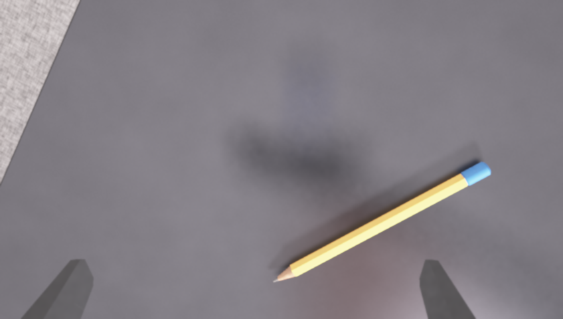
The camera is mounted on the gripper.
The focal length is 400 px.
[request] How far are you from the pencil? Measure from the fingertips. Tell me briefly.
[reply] That's about 13.7 cm.
